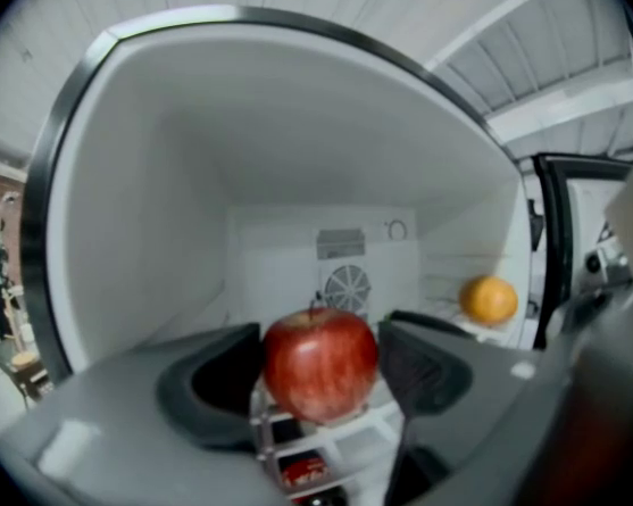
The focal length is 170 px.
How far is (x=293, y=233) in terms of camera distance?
0.243 m

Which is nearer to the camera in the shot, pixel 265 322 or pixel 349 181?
pixel 349 181

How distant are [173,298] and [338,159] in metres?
0.147

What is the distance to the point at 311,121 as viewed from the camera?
0.260 feet

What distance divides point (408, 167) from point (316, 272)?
182mm

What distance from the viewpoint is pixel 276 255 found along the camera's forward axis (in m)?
0.235

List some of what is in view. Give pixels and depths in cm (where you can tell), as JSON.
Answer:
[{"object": "fridge shelf", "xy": [347, 440]}, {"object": "apple", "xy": [318, 367], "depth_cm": 8.4}]

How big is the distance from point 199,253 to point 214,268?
0.042m

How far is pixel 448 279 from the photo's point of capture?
0.854ft

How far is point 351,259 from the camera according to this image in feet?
0.899

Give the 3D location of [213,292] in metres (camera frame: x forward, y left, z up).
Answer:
(0.148, 0.098, -0.039)

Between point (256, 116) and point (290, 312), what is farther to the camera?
point (290, 312)

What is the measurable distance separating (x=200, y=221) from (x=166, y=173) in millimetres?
57

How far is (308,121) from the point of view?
0.259 feet

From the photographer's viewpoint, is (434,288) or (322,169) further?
(434,288)

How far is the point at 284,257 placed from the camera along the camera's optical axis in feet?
0.784

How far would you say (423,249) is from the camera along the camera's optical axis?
1.008 feet

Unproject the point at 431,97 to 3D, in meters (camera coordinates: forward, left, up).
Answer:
(0.057, -0.059, 0.079)
